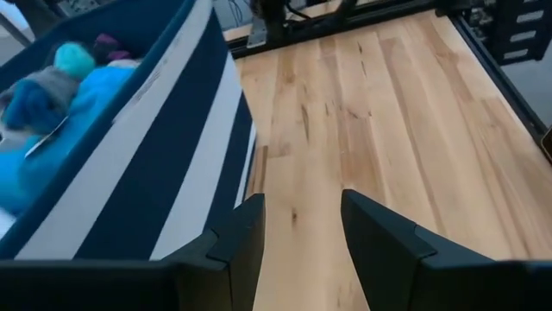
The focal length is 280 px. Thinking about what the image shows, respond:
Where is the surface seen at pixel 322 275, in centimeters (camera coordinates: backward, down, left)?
(-32.7, 13.7, -5.2)

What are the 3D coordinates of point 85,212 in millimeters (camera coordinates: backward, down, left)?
(-167, 33, 116)

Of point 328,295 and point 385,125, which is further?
point 385,125

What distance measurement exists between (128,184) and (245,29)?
2.298ft

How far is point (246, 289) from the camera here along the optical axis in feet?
0.253

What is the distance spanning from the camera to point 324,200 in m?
0.388

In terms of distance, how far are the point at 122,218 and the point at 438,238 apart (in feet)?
0.645

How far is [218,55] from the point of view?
362mm

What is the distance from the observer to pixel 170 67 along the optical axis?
245 millimetres

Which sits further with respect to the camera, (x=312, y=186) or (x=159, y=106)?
(x=312, y=186)

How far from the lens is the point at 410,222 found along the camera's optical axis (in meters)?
0.077

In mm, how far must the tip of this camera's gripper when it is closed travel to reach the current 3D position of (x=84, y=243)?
142

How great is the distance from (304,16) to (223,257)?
743mm

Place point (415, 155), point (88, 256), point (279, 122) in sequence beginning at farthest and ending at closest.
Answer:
point (279, 122), point (415, 155), point (88, 256)

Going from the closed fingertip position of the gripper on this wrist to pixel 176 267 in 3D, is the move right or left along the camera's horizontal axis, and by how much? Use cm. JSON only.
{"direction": "left", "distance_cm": 2.3}

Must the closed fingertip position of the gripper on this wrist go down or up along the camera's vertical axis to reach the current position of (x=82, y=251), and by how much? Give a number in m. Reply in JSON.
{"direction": "down", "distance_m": 0.037}

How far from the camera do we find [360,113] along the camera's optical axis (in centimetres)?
47.1

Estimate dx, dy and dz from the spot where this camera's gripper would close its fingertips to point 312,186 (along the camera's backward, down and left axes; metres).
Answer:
(-0.300, 0.021, -0.040)

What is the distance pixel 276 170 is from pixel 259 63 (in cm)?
34.4

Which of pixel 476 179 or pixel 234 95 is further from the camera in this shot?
pixel 234 95

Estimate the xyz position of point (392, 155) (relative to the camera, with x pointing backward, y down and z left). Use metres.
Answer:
(-0.401, -0.004, -0.165)

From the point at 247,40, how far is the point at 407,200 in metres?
0.575

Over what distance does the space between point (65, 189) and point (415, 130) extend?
1.379ft

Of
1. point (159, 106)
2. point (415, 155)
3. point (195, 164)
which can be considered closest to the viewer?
point (159, 106)

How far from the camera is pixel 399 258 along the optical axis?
0.216 ft

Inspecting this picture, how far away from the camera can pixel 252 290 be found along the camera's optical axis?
86 millimetres

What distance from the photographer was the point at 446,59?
492 millimetres
